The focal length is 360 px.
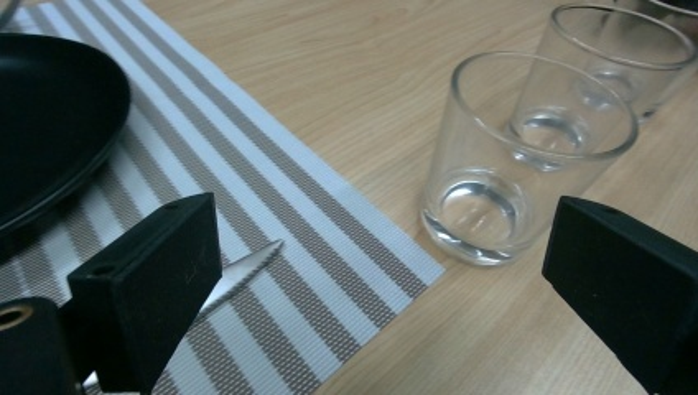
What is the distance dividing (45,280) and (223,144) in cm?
11.9

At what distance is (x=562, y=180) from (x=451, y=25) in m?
0.305

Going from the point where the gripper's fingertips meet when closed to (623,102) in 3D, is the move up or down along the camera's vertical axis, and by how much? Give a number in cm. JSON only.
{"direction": "up", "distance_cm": 4.7}

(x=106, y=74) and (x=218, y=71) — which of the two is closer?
(x=106, y=74)

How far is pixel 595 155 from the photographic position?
124 mm

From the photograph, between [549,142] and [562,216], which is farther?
[549,142]

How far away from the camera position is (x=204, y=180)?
0.710ft

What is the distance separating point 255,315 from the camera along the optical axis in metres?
0.165

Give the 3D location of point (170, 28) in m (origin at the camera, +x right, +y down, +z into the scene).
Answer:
(-0.170, -0.160, 0.336)

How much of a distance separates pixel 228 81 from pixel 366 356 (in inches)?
9.13

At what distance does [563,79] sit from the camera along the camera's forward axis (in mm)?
166

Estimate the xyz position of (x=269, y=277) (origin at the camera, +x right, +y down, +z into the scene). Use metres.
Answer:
(-0.040, 0.040, 0.178)

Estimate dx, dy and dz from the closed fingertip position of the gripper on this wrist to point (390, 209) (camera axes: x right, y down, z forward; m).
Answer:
(0.015, 0.000, 0.097)

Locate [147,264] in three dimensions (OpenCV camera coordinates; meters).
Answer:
(-0.036, 0.012, 0.064)

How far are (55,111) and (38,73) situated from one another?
1.80 inches

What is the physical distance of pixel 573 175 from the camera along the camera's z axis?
0.423 ft

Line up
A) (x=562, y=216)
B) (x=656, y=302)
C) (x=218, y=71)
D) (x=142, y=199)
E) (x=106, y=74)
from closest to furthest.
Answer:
1. (x=656, y=302)
2. (x=562, y=216)
3. (x=142, y=199)
4. (x=106, y=74)
5. (x=218, y=71)

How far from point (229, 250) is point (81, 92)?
169 mm

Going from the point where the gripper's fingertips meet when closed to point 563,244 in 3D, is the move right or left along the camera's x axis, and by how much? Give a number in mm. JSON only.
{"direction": "right", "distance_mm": 43}

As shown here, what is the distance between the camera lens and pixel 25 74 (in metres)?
0.254

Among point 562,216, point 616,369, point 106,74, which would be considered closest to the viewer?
point 562,216

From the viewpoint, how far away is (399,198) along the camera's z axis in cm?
21.7

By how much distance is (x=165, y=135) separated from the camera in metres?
0.239

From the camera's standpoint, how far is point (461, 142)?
145 mm

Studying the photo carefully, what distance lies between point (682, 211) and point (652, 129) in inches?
3.46

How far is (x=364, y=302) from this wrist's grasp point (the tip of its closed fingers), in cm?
7.3

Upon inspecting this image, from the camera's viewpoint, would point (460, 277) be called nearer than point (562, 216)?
No
